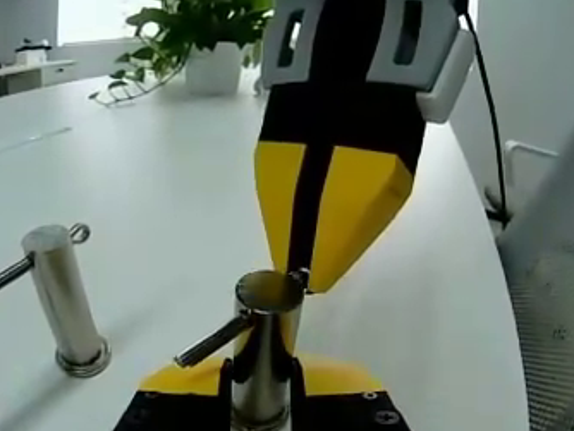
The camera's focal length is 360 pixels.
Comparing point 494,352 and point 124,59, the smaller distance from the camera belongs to point 494,352.
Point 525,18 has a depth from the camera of 165.5 cm.
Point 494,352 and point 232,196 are 23.5 cm apart.
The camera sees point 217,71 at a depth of 76.5 cm.
